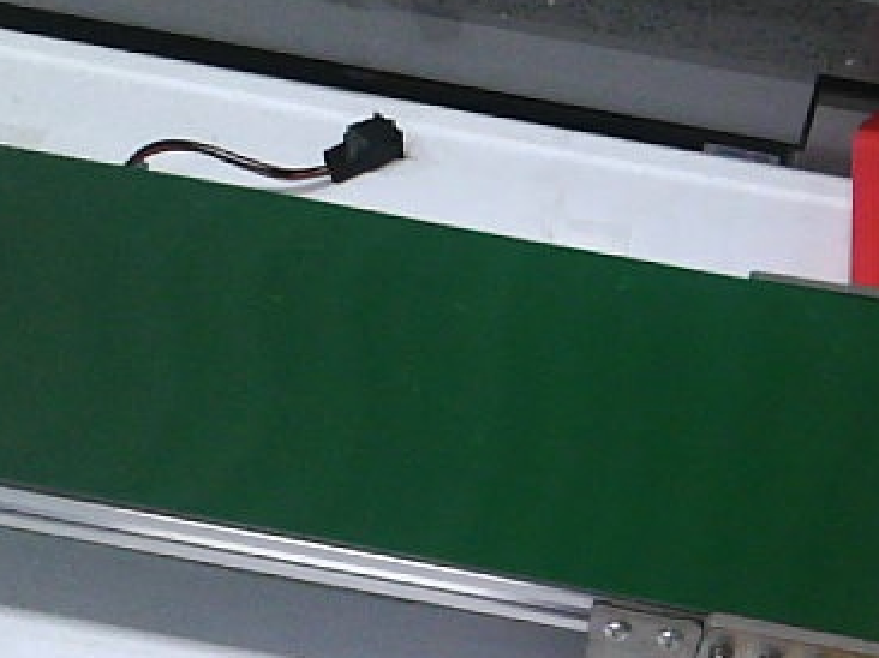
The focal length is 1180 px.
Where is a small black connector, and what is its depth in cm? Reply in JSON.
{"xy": [371, 142], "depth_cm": 56.0}
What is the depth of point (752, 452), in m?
0.382
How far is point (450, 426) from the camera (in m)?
0.378
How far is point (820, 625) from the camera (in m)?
0.343
